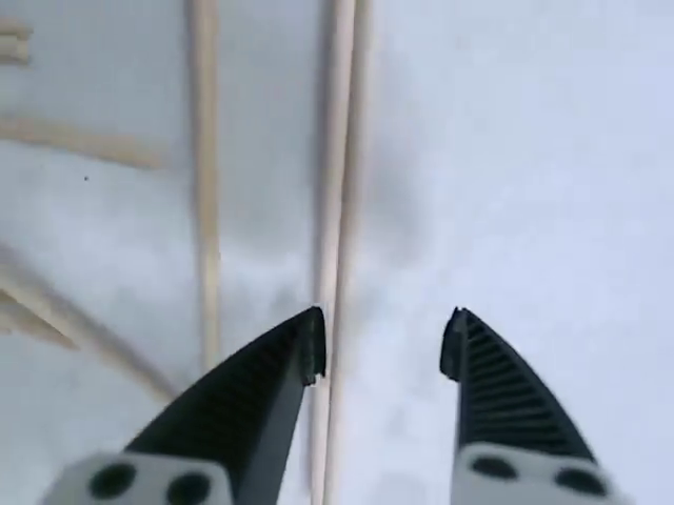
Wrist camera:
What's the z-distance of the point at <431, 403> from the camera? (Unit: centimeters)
17
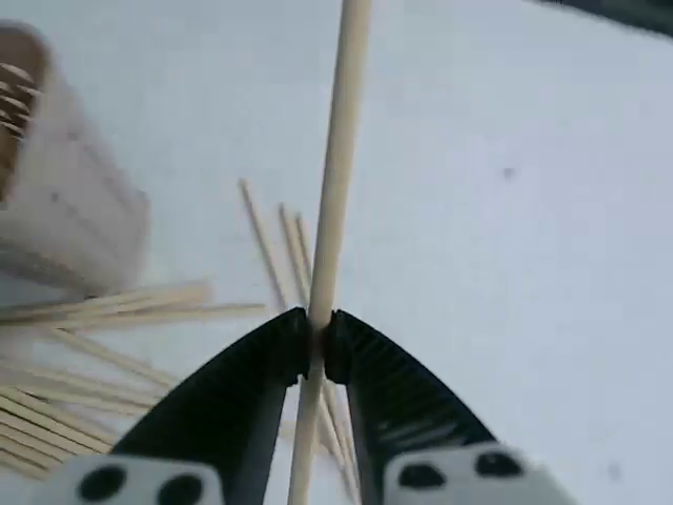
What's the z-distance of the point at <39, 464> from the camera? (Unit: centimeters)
27
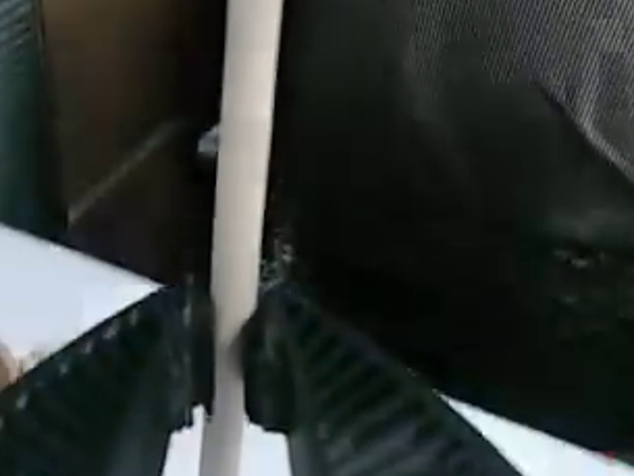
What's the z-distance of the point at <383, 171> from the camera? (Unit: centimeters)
75
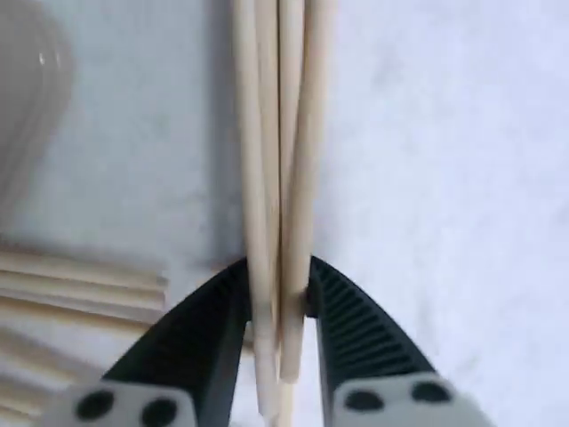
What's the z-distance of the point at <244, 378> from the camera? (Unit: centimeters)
15
